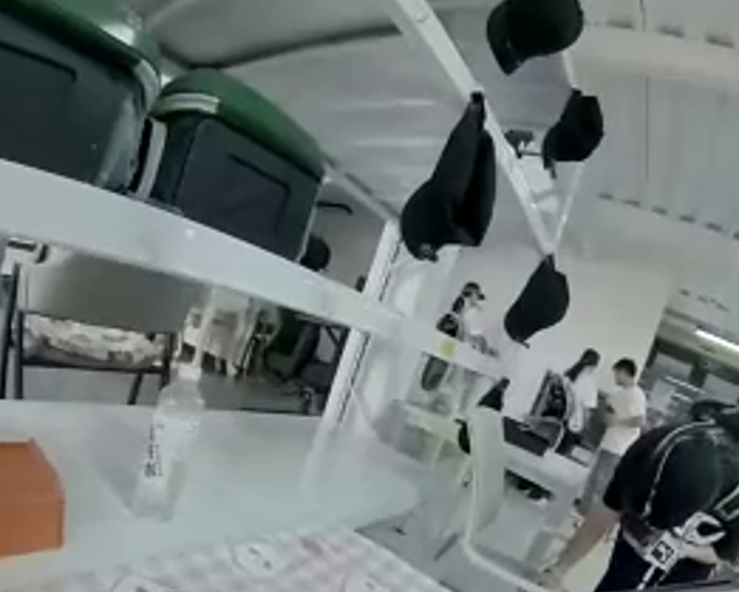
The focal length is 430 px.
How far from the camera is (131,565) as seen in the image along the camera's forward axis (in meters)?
0.37

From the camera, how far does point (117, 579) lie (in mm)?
340

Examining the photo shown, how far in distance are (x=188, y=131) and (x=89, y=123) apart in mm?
149

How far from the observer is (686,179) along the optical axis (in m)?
2.90

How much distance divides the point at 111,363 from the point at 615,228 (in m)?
4.29

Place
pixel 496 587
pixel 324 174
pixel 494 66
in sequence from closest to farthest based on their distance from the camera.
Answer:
pixel 324 174 < pixel 496 587 < pixel 494 66

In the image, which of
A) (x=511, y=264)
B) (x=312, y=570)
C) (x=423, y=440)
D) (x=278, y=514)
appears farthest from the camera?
(x=511, y=264)

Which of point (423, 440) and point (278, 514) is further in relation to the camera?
point (423, 440)

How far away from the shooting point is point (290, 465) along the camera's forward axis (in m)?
0.92

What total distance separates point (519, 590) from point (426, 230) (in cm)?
83.3

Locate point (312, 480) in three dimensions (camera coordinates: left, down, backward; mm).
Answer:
(127, 410, -893)

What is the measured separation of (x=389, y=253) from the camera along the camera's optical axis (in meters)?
1.80

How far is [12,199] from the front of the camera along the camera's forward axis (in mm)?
262

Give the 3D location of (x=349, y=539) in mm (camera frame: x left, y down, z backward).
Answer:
(28, 392, -614)

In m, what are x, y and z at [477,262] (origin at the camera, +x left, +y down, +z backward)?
(-1.181, -0.400, -4.879)

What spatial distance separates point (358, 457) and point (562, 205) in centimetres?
108.6

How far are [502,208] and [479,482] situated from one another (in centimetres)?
73.3

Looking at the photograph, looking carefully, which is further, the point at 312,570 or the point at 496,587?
the point at 496,587

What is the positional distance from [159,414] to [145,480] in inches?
3.74

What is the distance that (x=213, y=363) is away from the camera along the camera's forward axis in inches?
143.40

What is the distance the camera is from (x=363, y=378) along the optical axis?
1747 millimetres

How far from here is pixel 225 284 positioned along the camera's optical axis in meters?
0.44

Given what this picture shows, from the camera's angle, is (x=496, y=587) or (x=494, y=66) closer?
(x=496, y=587)
